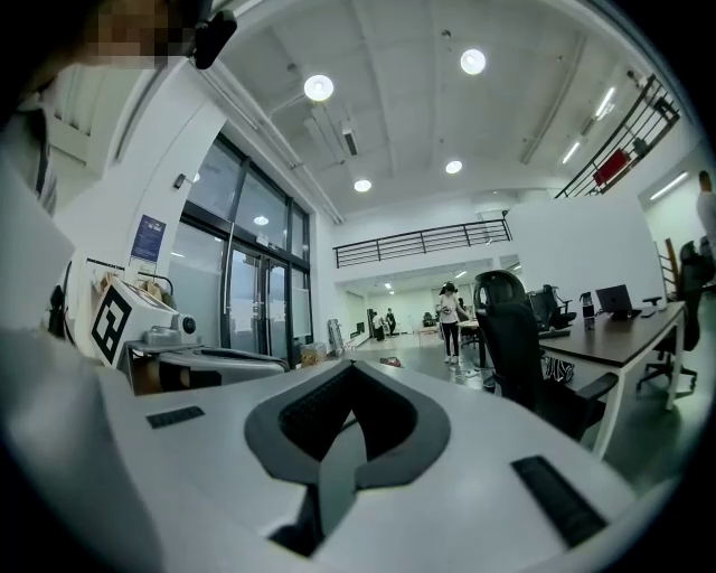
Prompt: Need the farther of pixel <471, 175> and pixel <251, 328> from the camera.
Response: Pixel <471, 175>.

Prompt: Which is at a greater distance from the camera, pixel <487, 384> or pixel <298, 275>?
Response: Pixel <298, 275>.

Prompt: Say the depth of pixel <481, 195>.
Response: Approx. 17.6 ft.

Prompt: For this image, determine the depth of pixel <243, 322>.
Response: Approx. 8.5 ft.

